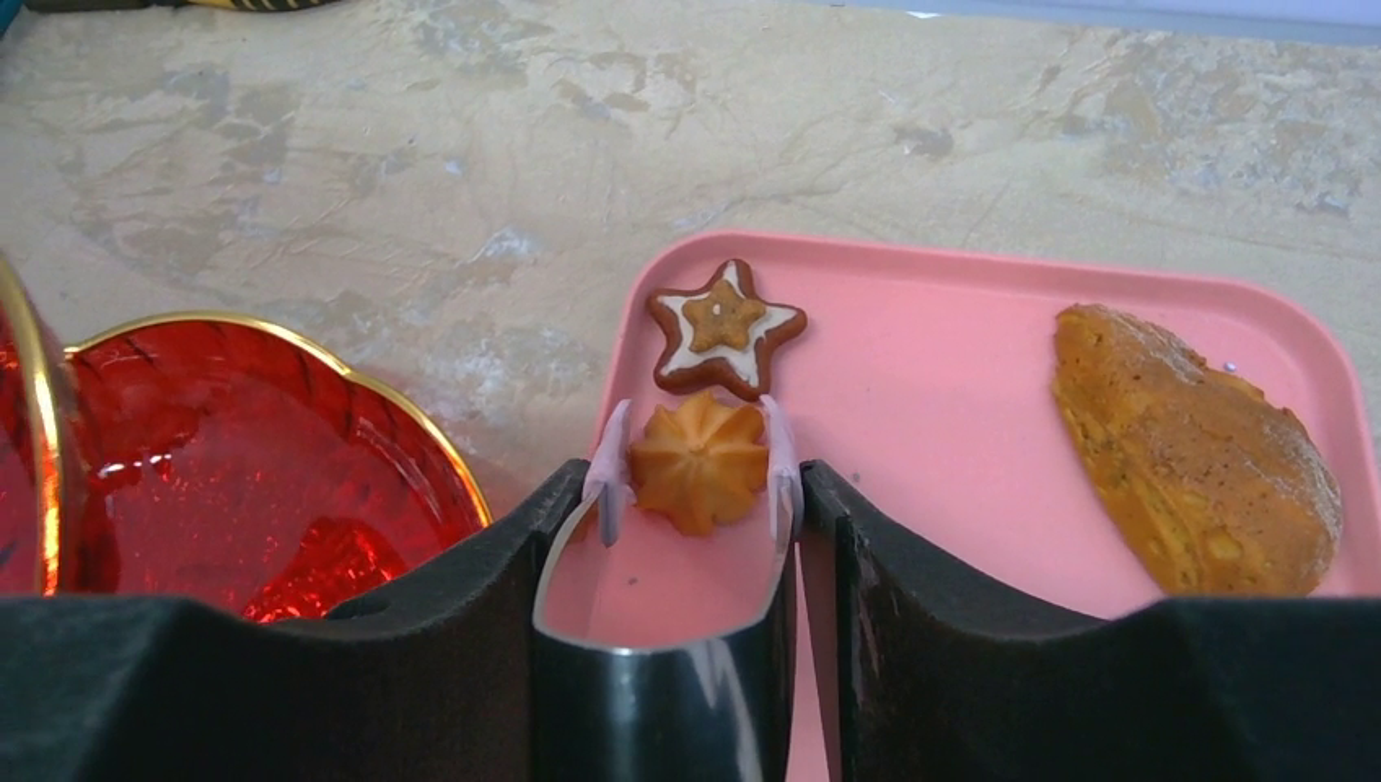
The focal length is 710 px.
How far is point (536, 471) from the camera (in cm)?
22.5
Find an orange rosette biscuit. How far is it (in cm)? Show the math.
Location: (699, 463)
Edges: (698, 393), (698, 535)
Size in pixels = 535 - 393 = 142 px
Real size ≈ 3.9 cm
Depth = focal length * real size / size in pixels = 710 * 3.9 / 142 = 19.5 cm
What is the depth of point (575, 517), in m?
0.12
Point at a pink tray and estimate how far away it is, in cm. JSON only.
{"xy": [979, 408], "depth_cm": 22.0}
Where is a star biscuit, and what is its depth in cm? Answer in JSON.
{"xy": [728, 326], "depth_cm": 22.4}
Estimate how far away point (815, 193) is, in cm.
26.0
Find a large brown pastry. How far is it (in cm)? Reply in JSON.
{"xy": [1197, 456], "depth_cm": 18.7}
